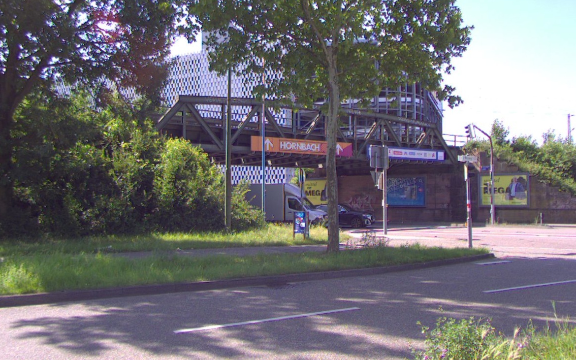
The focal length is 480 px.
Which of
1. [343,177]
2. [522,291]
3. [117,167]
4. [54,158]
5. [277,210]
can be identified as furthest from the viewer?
[343,177]

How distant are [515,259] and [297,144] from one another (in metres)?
23.3

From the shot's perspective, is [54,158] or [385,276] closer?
[385,276]

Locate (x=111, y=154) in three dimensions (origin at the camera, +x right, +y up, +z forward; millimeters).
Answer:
(-8769, 1207, 23325)

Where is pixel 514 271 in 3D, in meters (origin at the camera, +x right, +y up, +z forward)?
(5.19, -2.04, 11.62)

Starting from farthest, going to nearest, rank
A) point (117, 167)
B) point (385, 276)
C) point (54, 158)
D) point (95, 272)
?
point (117, 167) > point (54, 158) > point (385, 276) > point (95, 272)

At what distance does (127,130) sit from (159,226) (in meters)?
6.20

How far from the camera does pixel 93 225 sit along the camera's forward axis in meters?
19.4

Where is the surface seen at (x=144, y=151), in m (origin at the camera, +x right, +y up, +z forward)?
(-7.44, 1.40, 24.64)

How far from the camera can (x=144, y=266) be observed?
10.5 meters

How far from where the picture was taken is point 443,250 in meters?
14.4

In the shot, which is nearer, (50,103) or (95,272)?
(95,272)

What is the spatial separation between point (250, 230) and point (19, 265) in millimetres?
13194

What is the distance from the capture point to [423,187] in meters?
45.9

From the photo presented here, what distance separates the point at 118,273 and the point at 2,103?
1160 centimetres

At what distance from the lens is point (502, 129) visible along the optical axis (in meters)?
46.9

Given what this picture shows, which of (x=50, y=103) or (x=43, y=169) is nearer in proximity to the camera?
(x=50, y=103)

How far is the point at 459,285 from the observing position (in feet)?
30.7

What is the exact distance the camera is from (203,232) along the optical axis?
66.9 feet

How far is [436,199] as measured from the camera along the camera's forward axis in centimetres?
4554

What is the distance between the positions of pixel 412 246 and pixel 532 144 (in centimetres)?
3752

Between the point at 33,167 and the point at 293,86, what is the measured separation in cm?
1057

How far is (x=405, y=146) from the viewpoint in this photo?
42.0m
